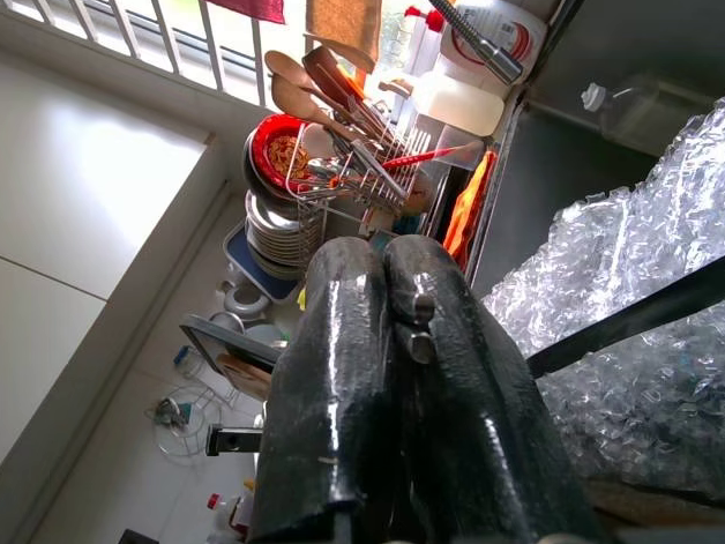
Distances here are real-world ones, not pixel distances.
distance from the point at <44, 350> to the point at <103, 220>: 304 millimeters.
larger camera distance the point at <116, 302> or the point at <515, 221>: The point at <116, 302>.
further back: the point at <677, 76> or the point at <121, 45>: The point at <121, 45>.
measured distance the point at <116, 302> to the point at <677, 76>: 1094 millimeters.
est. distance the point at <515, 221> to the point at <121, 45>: 939 millimeters.
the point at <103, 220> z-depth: 1048 millimeters.
